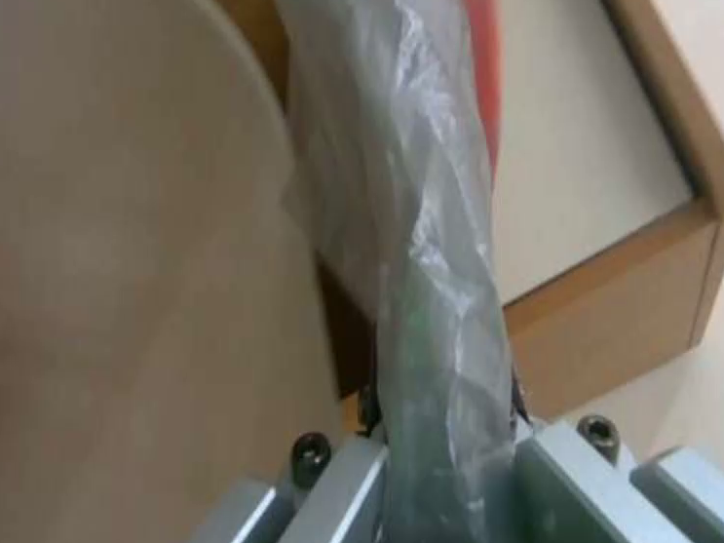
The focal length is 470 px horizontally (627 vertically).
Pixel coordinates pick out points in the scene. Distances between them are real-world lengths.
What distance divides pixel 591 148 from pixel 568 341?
4.24 inches

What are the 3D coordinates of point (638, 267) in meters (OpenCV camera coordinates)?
(0.152, -0.002, 0.248)

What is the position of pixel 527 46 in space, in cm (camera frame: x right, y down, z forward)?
(10.6, -10.8, 29.2)

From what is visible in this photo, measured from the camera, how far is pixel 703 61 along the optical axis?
53.0 centimetres

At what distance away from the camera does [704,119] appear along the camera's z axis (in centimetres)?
21.8

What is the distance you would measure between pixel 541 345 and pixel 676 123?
5.06 inches

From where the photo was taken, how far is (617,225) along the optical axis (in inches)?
9.65

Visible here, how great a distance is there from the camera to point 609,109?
257 mm

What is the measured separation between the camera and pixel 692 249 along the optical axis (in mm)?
248

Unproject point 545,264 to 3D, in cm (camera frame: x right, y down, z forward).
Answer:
(10.5, -0.3, 26.4)

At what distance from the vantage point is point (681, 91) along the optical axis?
8.80 inches

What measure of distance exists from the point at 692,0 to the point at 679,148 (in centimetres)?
45.2

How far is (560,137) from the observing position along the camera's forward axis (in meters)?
0.270

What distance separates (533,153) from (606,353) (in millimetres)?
177

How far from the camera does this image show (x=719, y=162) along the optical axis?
21.6 cm

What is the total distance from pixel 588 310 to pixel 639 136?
8.1 cm

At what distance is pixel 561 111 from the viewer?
272 millimetres

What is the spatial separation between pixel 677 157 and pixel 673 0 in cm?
45.3
